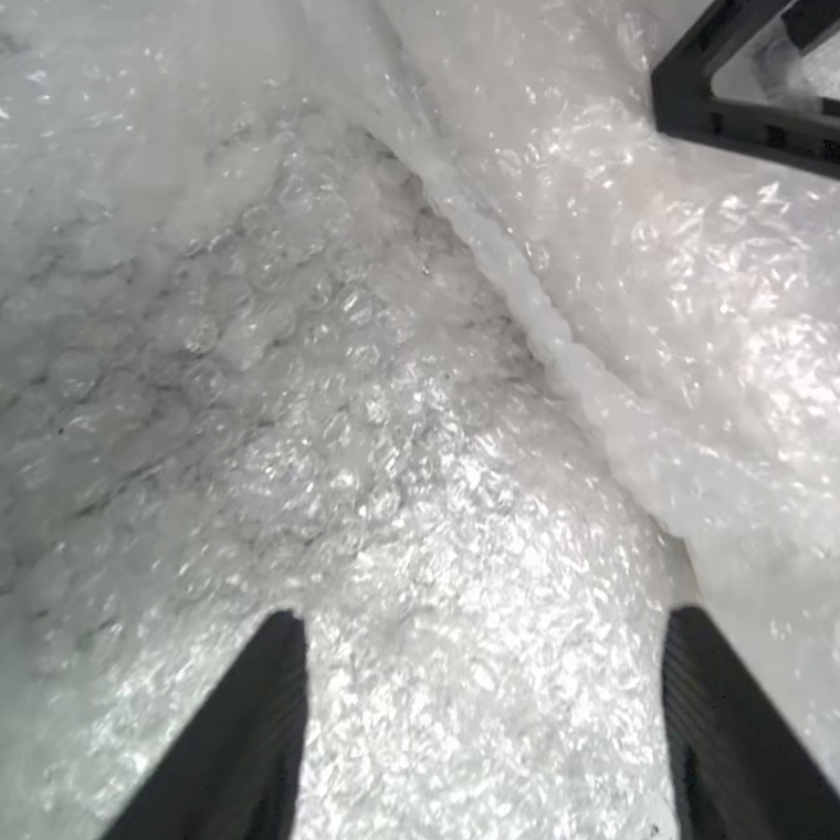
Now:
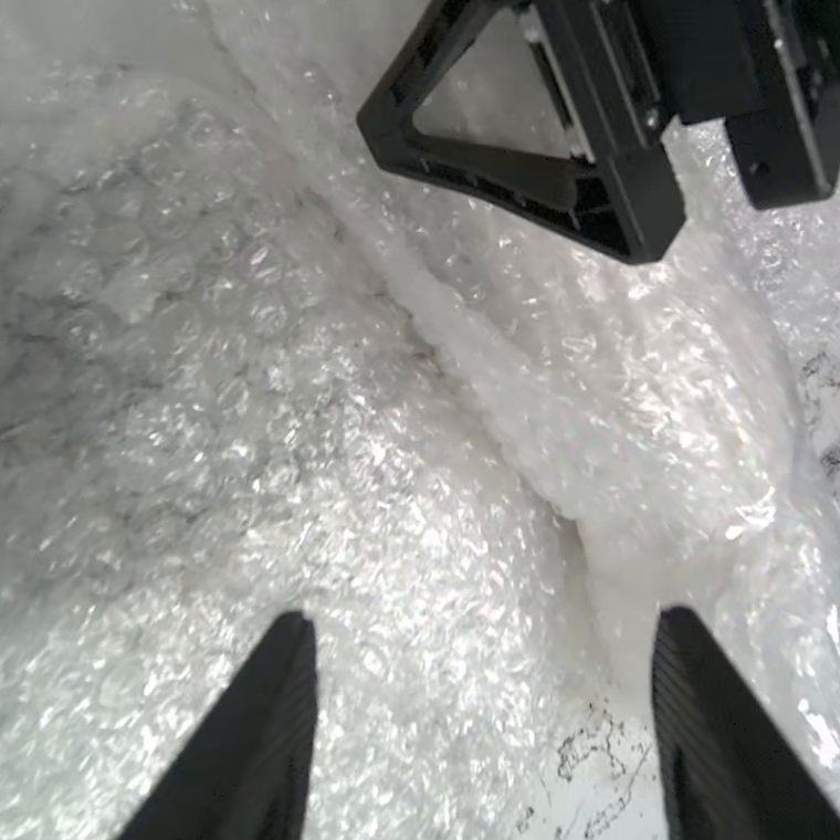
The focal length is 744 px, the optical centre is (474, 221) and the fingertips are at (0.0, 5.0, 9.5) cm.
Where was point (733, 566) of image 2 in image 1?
out of view
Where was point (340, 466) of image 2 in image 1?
[439, 491]
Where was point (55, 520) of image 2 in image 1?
[191, 547]
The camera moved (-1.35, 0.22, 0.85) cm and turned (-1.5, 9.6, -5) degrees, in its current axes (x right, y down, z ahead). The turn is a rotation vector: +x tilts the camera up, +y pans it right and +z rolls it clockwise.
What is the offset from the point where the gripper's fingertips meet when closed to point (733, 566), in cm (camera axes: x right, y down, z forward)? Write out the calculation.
In image 1: out of view, so can't triangulate
Depth ≈ 19.1 cm
Right of the camera ≈ 6.6 cm
Down from the camera ≈ 8.3 cm
Offset = (right, down, depth) − fingertips = (6.6, 8.3, 19.1) − (0.0, 5.0, 9.5) = (6.6, 3.3, 9.6) cm
Is that point where the fingertips would close? no
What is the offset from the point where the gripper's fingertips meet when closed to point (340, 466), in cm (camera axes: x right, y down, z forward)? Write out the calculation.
In image 1: (439, 491)
Lens distortion: small
Corrected for the turn = (439, 491) rotated by (1.5, -9.6, 5) degrees = (290, 466)
Disparity in x = 290 − 340 = -50 px
Pixels from centre = 290 − 474 = -184 px
Depth = (focal length × move right − pixels from centre × move ahead) / disparity = (744 × (-1.35) − (-184) × 0.85) / (-50) = (-1004.4 − (-156.4)) / (-50) = -848 / (-50) = 17.0 cm
Right of the camera ≈ -3.0 cm
Down from the camera ≈ 5.2 cm
Offset = (right, down, depth) − fingertips = (-3.0, 5.2, 17.0) − (0.0, 5.0, 9.5) = (-3.0, 0.2, 7.5) cm
Is that point where the fingertips would close? no
